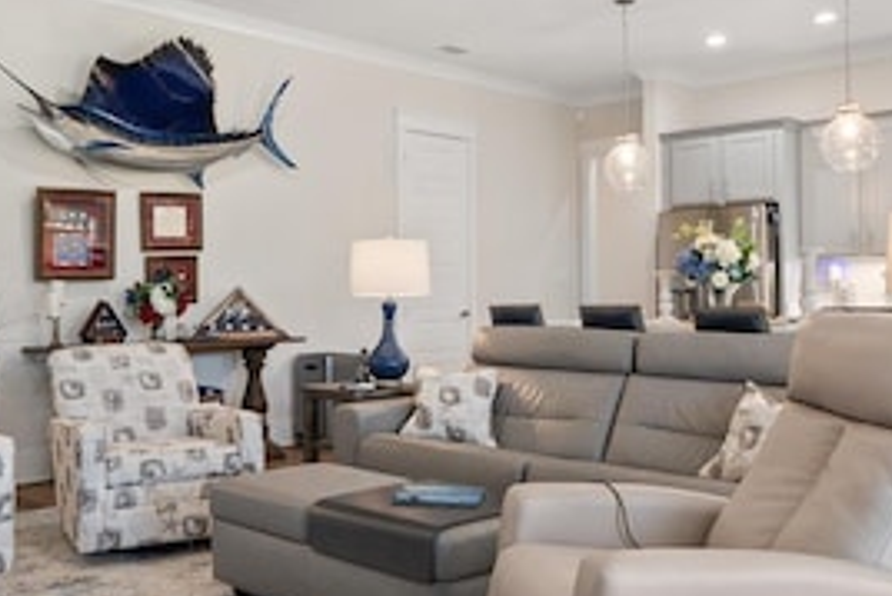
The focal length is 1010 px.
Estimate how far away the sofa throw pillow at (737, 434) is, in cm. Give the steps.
Opposite edges: (765, 389), (716, 481)
Physical span: about 34.2 cm
Span in the image = sqrt((765 - 716)^2 + (481 - 389)^2) = 104 px
Depth = focal length * physical span / span in the image = 1010 * 34.2 / 104 = 332.1 cm
